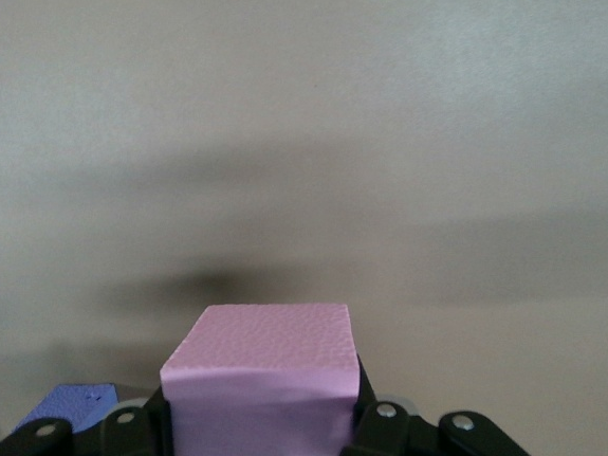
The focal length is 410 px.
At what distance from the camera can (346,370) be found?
0.378 ft

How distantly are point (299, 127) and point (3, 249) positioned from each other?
0.933 ft

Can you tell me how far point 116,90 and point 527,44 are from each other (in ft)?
0.970

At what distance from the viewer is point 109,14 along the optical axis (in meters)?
0.293

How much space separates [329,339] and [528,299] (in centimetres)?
25.1

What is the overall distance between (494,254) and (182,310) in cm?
25.9

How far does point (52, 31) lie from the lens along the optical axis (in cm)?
30.0

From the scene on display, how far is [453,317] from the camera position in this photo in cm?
33.3

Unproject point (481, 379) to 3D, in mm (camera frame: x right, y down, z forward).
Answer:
(149, 127, 346)

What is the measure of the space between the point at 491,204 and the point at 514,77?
0.090 meters

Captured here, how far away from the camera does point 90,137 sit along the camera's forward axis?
0.320 meters

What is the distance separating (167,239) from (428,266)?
21.2 cm

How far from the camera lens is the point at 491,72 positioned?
279 mm

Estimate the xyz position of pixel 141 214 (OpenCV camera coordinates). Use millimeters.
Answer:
(-134, -11, 332)

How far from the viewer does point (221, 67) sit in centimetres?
29.6

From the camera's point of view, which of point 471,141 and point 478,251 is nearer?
point 471,141

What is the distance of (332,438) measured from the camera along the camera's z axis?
0.118 meters

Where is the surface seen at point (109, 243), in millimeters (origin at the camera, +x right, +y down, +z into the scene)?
(-165, 13, 343)

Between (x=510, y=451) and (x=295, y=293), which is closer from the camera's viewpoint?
(x=510, y=451)

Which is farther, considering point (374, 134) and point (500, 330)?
point (500, 330)

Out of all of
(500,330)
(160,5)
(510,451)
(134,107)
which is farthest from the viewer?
(500,330)

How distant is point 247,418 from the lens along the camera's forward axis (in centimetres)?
11.6

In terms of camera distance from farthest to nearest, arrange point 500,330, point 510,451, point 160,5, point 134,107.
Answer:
point 500,330 > point 134,107 > point 160,5 > point 510,451
